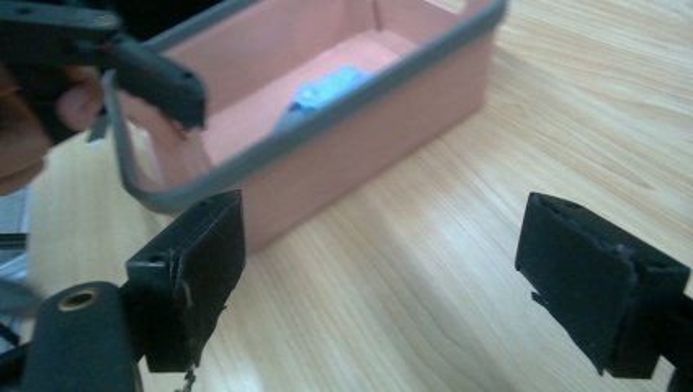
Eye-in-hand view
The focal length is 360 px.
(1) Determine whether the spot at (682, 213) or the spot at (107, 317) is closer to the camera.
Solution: the spot at (107, 317)
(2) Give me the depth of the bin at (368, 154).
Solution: 0.244 m
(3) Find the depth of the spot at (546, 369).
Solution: 0.174 m
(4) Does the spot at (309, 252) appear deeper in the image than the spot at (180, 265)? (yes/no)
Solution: yes
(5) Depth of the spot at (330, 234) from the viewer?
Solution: 0.249 m
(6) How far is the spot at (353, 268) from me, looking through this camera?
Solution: 0.230 m
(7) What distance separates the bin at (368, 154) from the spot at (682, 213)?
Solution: 0.186 m
